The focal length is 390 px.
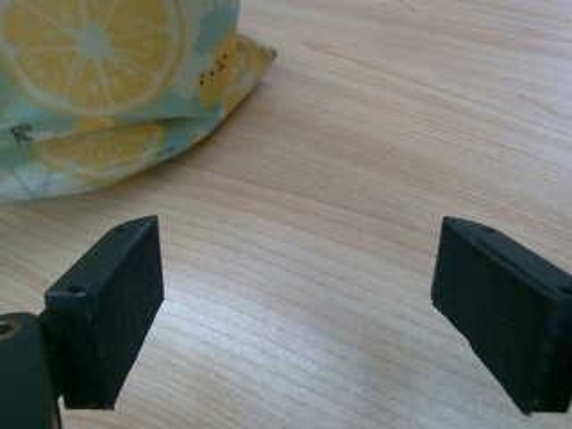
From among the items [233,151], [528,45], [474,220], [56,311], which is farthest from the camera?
[528,45]

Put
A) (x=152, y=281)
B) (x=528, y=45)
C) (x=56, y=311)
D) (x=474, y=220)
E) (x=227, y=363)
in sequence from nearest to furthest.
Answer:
(x=56, y=311) → (x=152, y=281) → (x=227, y=363) → (x=474, y=220) → (x=528, y=45)

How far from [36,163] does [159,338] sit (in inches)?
3.29

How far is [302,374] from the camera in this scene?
0.433ft

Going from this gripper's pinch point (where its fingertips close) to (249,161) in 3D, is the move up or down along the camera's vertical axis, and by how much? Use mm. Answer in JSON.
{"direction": "up", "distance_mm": 31}

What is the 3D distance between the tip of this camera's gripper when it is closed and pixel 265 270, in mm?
44

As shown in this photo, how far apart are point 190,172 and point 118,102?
4.5 centimetres

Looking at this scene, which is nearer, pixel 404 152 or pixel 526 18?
pixel 404 152

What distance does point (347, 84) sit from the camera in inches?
8.20

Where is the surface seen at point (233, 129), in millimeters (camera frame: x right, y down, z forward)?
(-26, -42, 192)

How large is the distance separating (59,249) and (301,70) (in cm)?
15.1

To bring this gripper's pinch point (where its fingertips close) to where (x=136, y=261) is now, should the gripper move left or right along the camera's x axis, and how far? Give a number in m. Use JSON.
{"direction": "left", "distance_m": 0.034}

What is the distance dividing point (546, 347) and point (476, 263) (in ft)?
0.069

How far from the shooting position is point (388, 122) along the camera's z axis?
19.3 centimetres

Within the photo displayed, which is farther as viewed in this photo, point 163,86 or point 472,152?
point 472,152

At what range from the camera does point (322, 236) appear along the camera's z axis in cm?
16.0

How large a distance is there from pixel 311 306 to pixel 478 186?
0.091m

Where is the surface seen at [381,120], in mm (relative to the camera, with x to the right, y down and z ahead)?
(47, -46, 194)

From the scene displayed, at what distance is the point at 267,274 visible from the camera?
15.1 cm

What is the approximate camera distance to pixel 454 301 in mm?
93

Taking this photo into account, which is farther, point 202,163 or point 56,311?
point 202,163

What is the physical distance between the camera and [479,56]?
0.718ft

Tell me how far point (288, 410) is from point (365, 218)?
0.080 meters

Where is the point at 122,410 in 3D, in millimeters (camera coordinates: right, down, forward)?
(-54, 65, 125)

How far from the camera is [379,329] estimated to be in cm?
14.0

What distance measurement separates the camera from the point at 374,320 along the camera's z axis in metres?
0.142

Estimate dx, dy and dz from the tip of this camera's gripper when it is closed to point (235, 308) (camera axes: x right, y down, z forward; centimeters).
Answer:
(-2.1, 2.9, 3.1)
